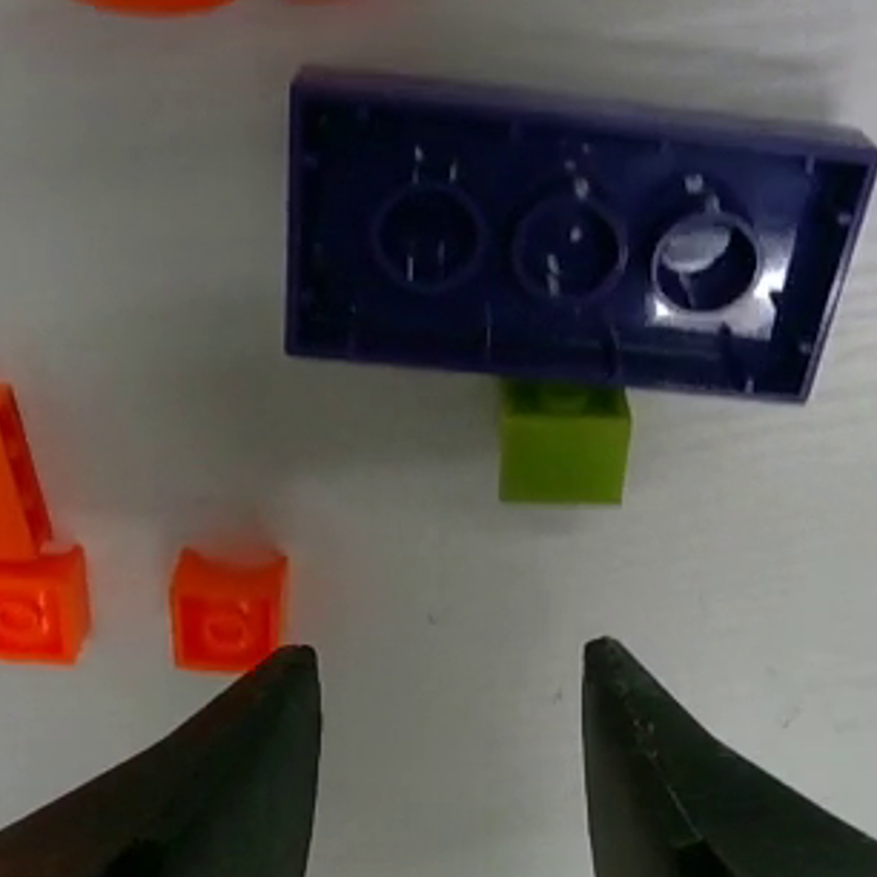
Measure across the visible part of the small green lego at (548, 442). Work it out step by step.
True size ≈ 1.6 cm
Opposite edges: (500, 442), (629, 442)
Size in the image = 629 − 500 = 129 px
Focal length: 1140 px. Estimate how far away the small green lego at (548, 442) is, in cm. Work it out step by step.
Depth = focal length × true size ÷ size in the image = 1140 × 1.6 ÷ 129 = 14.1 cm
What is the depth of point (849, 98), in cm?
12.9
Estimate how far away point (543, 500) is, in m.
0.145
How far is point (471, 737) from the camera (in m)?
0.188
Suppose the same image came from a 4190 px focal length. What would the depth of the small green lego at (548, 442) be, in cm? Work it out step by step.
Depth = focal length × true size ÷ size in the image = 4190 × 1.6 ÷ 129 = 52.0 cm
